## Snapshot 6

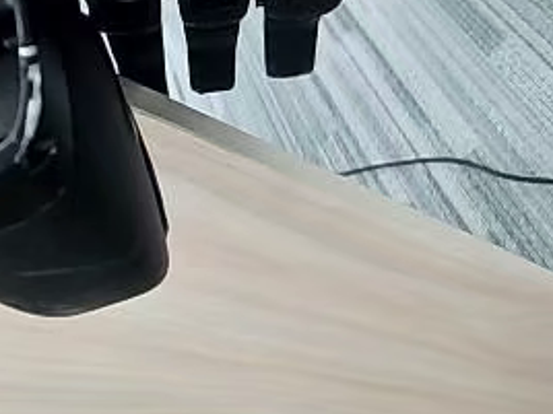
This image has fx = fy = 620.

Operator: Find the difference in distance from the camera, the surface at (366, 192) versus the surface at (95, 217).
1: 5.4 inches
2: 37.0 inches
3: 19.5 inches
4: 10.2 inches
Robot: 1
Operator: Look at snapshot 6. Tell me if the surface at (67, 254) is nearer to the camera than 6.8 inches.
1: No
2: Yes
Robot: 2
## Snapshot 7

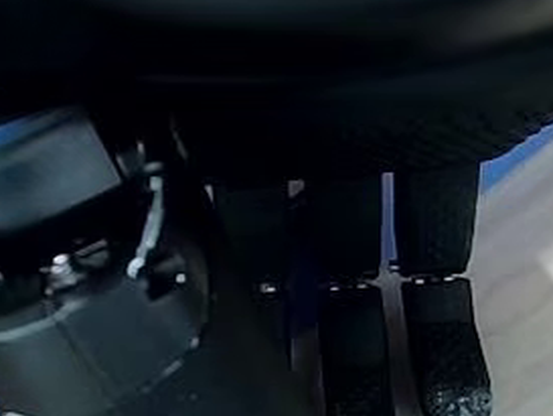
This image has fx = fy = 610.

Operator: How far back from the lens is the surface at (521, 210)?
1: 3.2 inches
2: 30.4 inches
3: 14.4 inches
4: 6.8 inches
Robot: 4
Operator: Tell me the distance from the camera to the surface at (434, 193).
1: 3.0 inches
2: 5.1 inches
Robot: 2
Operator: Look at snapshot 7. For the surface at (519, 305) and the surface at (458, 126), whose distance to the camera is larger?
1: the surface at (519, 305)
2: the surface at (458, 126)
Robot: 1
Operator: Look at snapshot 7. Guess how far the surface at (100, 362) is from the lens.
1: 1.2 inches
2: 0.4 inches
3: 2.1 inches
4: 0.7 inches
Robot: 3
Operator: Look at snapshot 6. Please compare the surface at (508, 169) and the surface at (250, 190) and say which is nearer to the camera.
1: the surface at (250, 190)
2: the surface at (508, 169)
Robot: 1
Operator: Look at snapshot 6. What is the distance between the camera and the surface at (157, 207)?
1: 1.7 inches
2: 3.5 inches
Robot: 2
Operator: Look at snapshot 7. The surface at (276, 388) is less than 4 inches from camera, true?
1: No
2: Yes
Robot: 2
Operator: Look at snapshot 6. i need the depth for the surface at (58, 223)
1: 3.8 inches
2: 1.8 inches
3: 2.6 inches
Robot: 3
